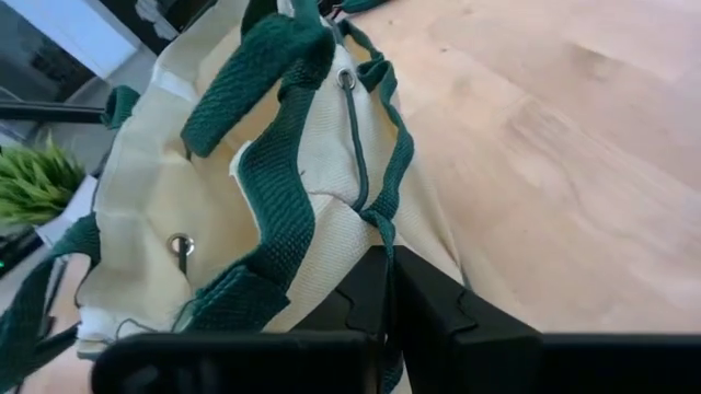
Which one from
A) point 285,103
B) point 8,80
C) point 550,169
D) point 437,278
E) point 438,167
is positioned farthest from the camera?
point 8,80

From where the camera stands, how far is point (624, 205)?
0.17 meters

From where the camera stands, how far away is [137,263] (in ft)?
0.42

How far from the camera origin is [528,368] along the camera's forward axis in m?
0.04

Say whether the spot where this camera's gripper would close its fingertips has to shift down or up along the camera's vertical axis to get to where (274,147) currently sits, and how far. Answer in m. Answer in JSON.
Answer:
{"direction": "up", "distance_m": 0.034}

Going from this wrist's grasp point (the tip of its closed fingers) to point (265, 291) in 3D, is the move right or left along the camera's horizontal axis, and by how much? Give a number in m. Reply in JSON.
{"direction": "left", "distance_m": 0.034}

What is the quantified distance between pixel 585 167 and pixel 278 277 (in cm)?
18.2

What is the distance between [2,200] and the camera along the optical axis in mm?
377

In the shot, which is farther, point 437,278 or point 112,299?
point 112,299

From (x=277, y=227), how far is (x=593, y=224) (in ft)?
0.53

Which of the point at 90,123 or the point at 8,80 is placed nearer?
the point at 90,123

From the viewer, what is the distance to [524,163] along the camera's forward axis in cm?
21.6

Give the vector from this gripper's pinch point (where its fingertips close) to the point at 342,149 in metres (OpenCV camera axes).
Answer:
(-0.014, -0.035, 0.011)

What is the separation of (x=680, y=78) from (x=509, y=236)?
13.0 centimetres

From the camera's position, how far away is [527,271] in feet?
0.59

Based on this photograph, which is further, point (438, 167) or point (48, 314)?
point (48, 314)

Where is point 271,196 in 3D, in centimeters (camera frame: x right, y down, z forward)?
(-2.3, -0.1, 10.0)

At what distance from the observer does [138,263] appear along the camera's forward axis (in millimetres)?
129

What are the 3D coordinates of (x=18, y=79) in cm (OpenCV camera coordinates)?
(-381.0, -136.1, 401.8)

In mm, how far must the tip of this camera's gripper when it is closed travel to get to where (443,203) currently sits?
132

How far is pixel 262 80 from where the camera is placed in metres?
0.11

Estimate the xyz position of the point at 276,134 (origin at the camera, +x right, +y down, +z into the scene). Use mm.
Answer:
(-23, -19, 106)

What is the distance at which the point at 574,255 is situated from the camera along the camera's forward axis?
0.571 ft

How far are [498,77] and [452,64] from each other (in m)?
0.05

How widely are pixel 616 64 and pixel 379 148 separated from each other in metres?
0.20

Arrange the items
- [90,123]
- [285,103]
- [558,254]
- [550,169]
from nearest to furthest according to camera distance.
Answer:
1. [285,103]
2. [558,254]
3. [550,169]
4. [90,123]

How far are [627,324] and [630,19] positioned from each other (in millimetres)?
206
